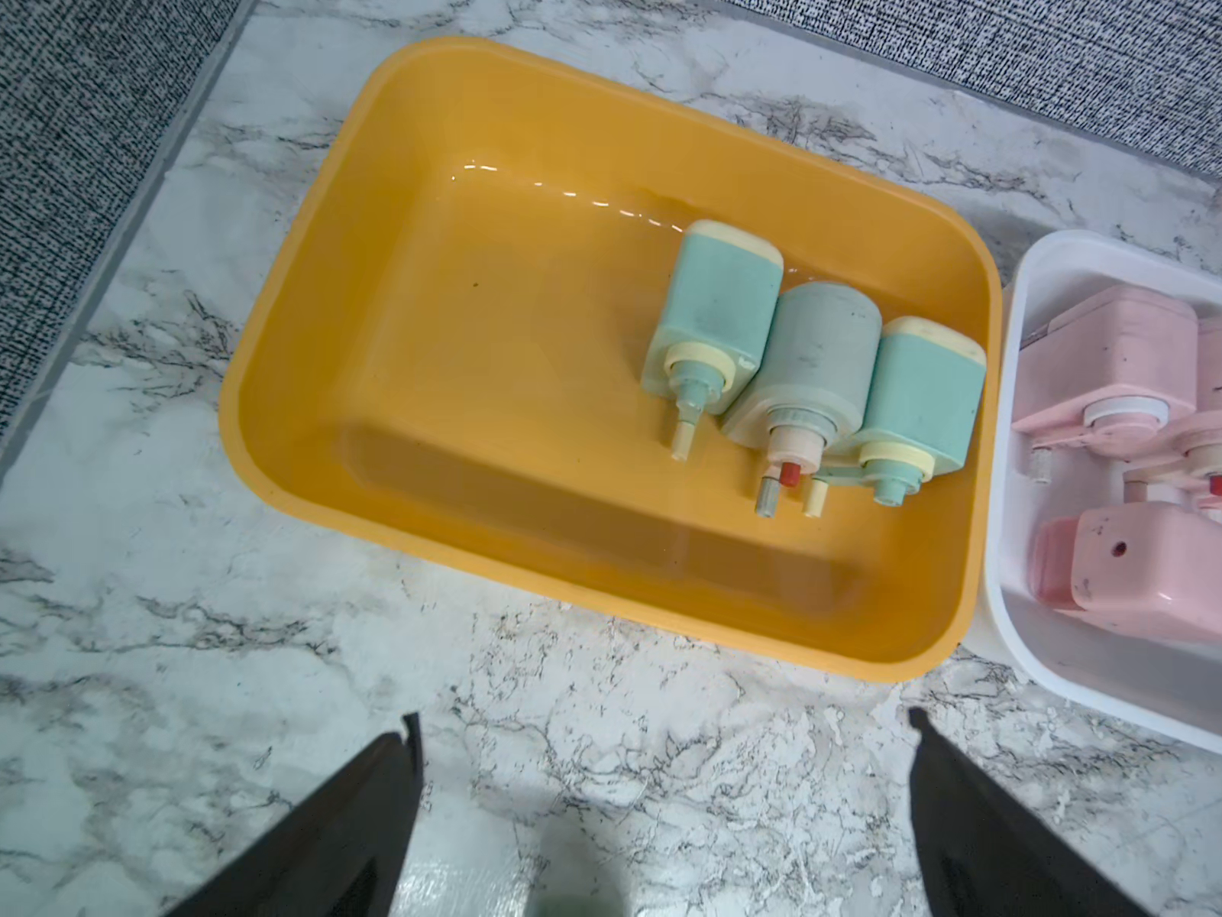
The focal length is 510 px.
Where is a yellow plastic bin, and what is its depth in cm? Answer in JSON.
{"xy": [438, 412], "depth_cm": 29.1}
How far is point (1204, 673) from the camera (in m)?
0.321
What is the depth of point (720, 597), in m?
0.291
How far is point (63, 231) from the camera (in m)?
0.309
